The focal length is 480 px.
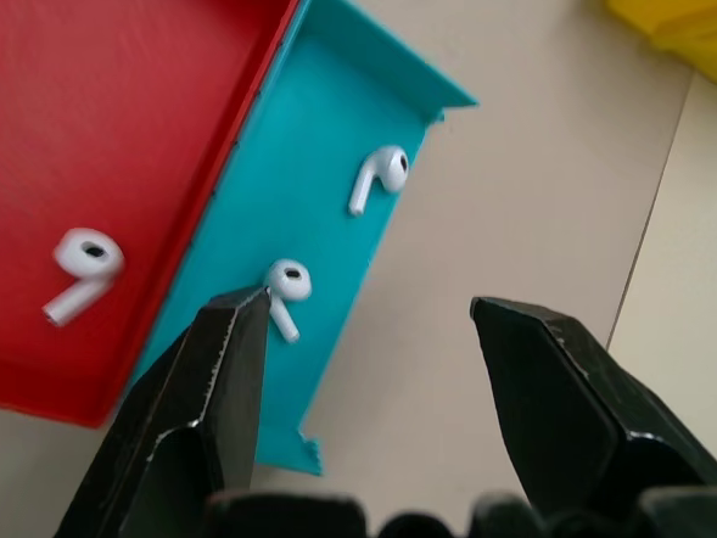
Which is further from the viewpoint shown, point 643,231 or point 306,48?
point 643,231

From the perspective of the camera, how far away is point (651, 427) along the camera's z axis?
6.2 centimetres

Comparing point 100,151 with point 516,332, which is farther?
point 100,151

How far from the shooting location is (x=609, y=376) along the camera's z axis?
2.69 inches

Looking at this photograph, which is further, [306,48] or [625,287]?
[625,287]

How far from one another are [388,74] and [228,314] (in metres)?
0.120

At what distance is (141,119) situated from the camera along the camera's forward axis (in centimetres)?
14.3

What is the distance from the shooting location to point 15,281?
133mm

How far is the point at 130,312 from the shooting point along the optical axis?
0.481 feet

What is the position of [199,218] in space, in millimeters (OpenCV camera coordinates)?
(-44, -14, 132)

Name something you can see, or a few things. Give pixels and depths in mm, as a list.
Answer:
- earbuds (392, 168): 172 mm

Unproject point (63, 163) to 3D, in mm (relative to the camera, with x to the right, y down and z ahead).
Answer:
(-85, -30, 135)

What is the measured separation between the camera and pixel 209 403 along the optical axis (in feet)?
0.200

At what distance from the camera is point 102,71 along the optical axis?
13.7 centimetres

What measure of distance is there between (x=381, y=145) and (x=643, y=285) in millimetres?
182

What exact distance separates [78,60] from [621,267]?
0.259 metres

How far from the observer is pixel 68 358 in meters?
0.141

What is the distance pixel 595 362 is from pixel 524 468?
0.084 ft
